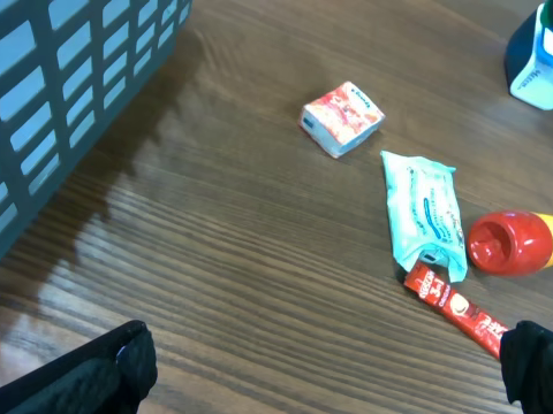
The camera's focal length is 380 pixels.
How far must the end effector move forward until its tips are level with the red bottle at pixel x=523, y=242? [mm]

The red bottle at pixel x=523, y=242: 204 millimetres.

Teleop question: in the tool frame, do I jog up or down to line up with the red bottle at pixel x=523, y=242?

It's down in the gripper's frame.

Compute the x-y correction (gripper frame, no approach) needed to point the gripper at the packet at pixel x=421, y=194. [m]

Move 0.078 metres to the right and 0.065 metres down.

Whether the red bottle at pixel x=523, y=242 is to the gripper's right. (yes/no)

yes

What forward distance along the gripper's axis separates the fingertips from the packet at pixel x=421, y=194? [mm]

Still 236 millimetres.

